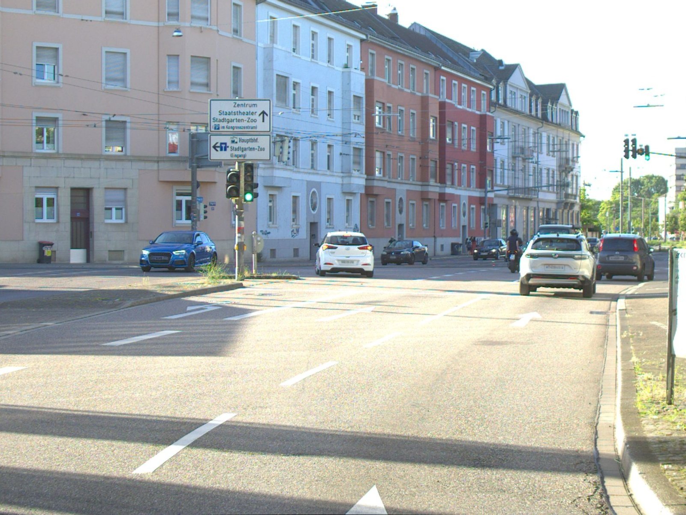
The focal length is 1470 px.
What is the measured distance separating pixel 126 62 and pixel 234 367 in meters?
59.0

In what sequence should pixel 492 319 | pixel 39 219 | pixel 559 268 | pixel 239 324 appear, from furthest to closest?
pixel 39 219 > pixel 559 268 > pixel 492 319 > pixel 239 324

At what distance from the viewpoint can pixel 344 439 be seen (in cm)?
1057

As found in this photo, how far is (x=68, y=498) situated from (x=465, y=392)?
20.6 feet

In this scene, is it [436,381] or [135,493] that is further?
[436,381]

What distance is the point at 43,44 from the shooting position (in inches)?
2761

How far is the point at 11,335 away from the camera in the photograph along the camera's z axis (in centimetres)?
1974

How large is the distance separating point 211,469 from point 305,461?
670 mm

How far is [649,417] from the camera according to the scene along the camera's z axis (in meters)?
11.2

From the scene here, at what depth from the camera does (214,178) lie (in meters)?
75.9

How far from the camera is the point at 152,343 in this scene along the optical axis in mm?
18804

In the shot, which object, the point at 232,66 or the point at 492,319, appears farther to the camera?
the point at 232,66

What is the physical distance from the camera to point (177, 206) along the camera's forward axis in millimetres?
74586

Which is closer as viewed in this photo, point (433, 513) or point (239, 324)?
point (433, 513)

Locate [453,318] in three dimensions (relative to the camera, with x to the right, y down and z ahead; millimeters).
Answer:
(1912, 1048, 25378)

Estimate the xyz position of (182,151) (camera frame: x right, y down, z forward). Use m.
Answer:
(-8.16, -5.32, 74.40)

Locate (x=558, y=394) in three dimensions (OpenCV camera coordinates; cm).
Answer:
(204, 128, 1391)

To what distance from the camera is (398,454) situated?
32.5ft

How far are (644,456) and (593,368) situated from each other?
7.48m

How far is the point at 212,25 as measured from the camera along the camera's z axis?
74779 mm

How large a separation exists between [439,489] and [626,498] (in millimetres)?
1065

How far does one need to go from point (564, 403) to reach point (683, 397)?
4.82ft

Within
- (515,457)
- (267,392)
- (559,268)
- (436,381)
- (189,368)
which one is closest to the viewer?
(515,457)
